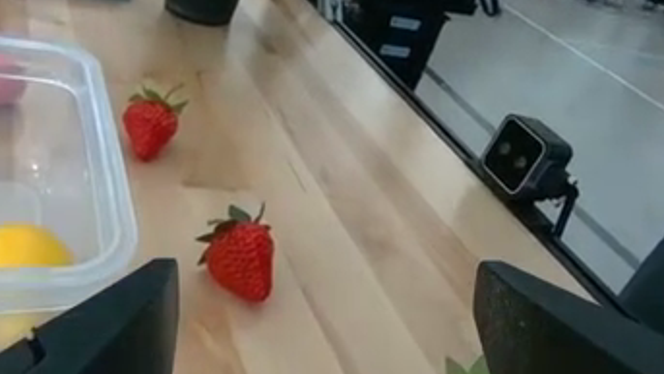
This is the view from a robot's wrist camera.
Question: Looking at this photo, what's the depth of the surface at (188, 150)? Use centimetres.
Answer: approx. 39.0 cm

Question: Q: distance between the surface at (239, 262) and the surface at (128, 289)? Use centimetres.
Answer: approx. 20.2 cm

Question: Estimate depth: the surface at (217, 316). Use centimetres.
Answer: approx. 28.2 cm

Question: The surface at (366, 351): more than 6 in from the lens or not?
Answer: yes

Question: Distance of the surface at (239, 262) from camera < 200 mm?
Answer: no

